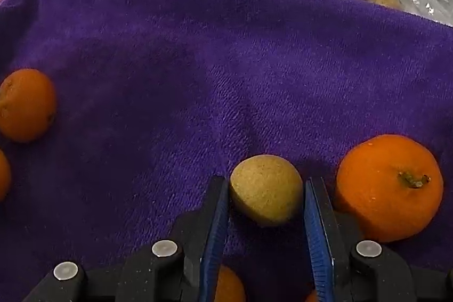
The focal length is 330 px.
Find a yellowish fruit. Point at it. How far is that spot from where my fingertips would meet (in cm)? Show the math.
Where the fingertips would meet: at (269, 193), depth ≈ 12.9 cm
Yellowish fruit: at (267, 188), depth ≈ 11.0 cm
Ahead = object depth - fingertip depth = 11.0 - 12.9 = -1.9 cm
Right of the fingertips ≈ -0.1 cm
Down from the fingertips ≈ -0.7 cm
Total distance = sqrt(ahead^2 + right^2 + down^2) = sqrt((-1.9)^2 + (-0.1)^2 + (-0.7)^2) = 2.0 cm
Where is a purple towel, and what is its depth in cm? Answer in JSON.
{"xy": [181, 75], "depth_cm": 17.2}
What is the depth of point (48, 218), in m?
0.12
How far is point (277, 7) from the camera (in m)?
0.17
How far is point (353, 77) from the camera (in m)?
0.17
